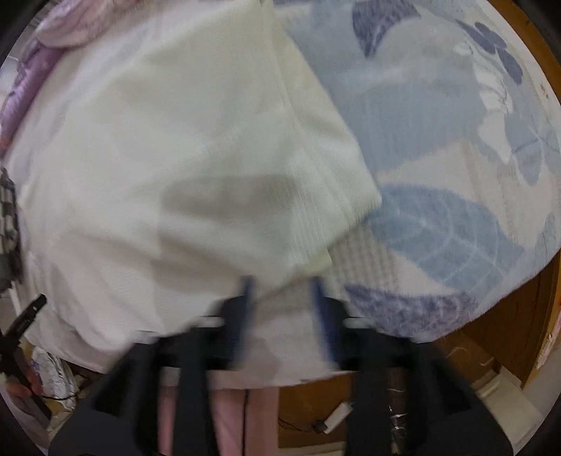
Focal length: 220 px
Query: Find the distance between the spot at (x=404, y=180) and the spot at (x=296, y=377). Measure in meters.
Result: 0.198 meters
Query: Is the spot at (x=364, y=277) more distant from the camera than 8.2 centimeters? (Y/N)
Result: Y
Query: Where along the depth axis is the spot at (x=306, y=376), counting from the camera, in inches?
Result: Looks like 6.4 inches.
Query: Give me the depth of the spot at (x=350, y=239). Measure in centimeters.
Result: 15.7 centimeters from the camera.
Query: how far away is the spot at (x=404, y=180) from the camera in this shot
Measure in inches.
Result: 6.2 inches from the camera.
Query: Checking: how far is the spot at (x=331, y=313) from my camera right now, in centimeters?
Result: Around 9.0 centimeters.
